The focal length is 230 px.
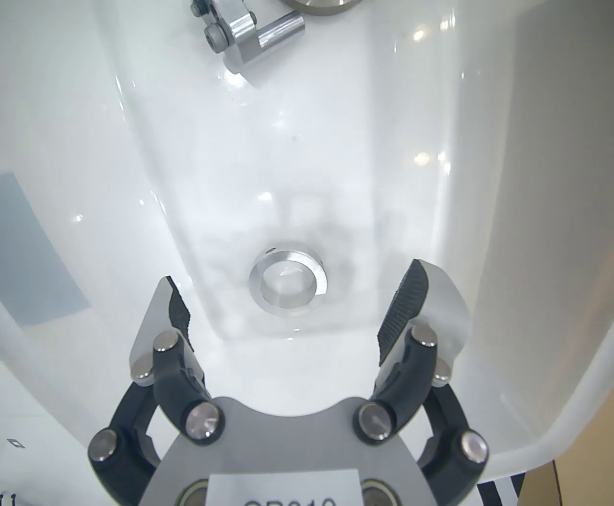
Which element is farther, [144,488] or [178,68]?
[178,68]

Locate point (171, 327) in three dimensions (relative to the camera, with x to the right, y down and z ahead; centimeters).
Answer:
(-4.9, 2.9, 8.5)

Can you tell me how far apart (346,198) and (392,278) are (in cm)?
6.7

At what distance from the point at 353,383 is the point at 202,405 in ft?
0.601

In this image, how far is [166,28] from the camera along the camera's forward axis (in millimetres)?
105

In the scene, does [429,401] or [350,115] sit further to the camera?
[350,115]

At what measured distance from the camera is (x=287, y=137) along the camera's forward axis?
0.127 metres

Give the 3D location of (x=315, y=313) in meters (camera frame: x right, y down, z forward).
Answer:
(0.009, 0.049, 0.174)

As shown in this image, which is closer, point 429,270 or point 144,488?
point 144,488

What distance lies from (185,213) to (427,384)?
148 millimetres

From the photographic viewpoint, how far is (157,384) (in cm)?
6.7

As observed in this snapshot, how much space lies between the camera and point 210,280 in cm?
16.2

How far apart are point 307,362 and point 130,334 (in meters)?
0.144

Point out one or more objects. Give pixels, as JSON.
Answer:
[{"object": "silver ring", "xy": [287, 280]}, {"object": "clear bin", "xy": [483, 201]}]

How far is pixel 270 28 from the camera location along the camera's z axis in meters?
0.100

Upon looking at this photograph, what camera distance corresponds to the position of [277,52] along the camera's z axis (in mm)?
110

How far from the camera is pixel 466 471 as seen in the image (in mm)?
53

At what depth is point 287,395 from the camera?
211 mm
